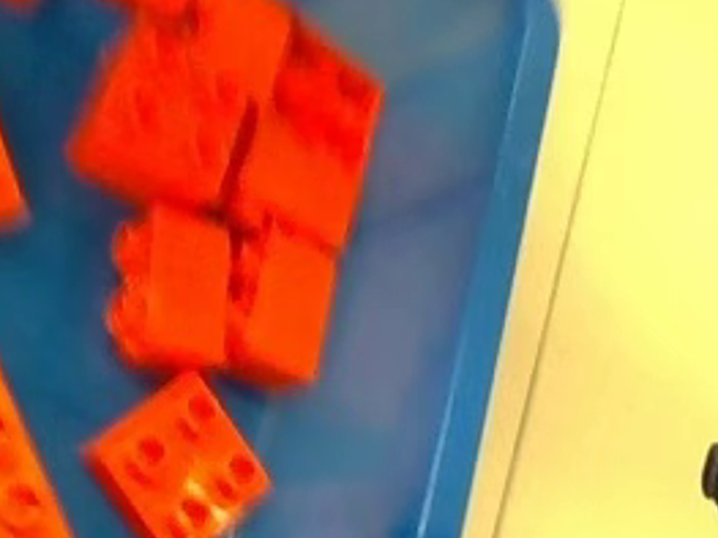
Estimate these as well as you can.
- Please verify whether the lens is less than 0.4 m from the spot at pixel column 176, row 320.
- Yes
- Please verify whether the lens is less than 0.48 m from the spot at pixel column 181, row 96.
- Yes
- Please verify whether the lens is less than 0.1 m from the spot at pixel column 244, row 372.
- No
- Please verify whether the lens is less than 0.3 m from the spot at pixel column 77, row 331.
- Yes
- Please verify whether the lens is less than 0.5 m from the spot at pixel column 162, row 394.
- Yes
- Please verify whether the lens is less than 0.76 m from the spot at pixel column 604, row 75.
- Yes
